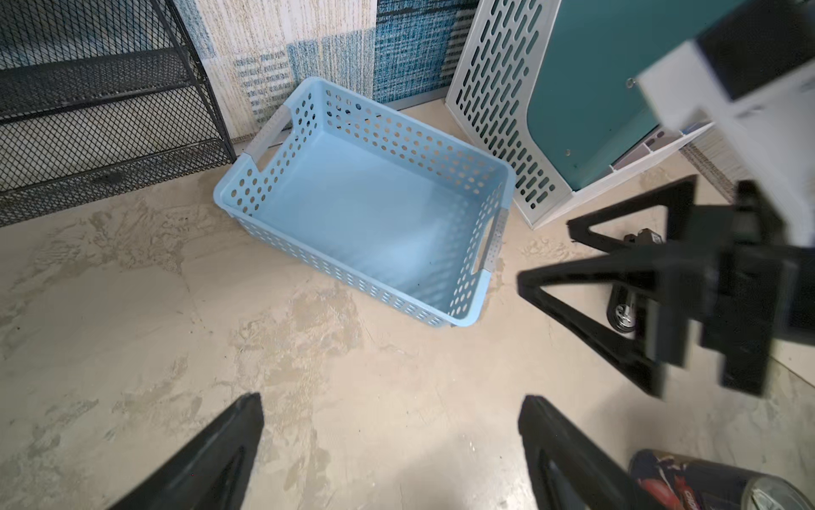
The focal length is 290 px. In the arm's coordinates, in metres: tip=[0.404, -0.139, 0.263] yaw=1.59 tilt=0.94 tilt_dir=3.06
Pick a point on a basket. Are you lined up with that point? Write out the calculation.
Basket: pixel (375, 197)
Where the gripper would land, going straight down: (366, 404)
Offset right in the picture ≈ 0.003 m
Offset up in the picture ≈ 0.248 m
Picture right, in the arm's axes = (cos(yaw), sin(yaw)) = (cos(1.59), sin(1.59)) = (-0.019, 1.000)
Picture up, in the arm's axes = (-sin(yaw), cos(yaw)) = (-1.000, -0.019)
Move = offset right × picture right + offset up × picture up = 0.003 × (-0.019, 1.000) + 0.248 × (-1.000, -0.019) = (-0.248, -0.002) m
Target = tip + move = (0.404, -0.139) + (-0.248, -0.002) = (0.156, -0.141) m
Distance to move = √((-0.248)² + (-0.002)²) = 0.248 m
Lined up (within 0.02 m)? 0.248 ≥ 0.02, so no
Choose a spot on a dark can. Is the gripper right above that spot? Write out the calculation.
Dark can: pixel (689, 484)
Where the gripper would land, going straight down: (366, 404)
Offset right in the picture ≈ 0.320 m
Offset up in the picture ≈ -0.068 m
Picture right, in the arm's axes = (cos(yaw), sin(yaw)) = (cos(1.59), sin(1.59)) = (-0.019, 1.000)
Picture up, in the arm's axes = (-sin(yaw), cos(yaw)) = (-1.000, -0.019)
Move = offset right × picture right + offset up × picture up = 0.320 × (-0.019, 1.000) + (-0.068) × (-1.000, -0.019) = (0.062, 0.321) m
Target = tip + move = (0.404, -0.139) + (0.062, 0.321) = (0.466, 0.182) m
Distance to move = √(0.062² + 0.321²) = 0.327 m
Lined up (within 0.02 m)? 0.327 ≥ 0.02, so no
